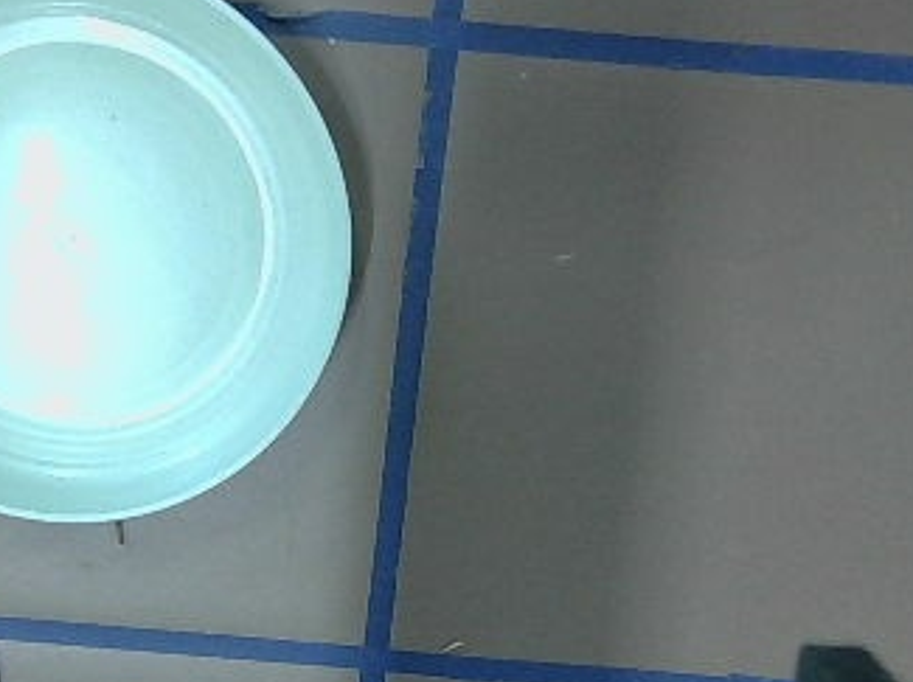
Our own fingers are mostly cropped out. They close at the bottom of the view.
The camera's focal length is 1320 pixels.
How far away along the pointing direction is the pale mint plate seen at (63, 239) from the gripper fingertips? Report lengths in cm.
~31.0 cm
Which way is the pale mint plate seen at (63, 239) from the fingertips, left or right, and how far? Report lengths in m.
left: 0.102 m
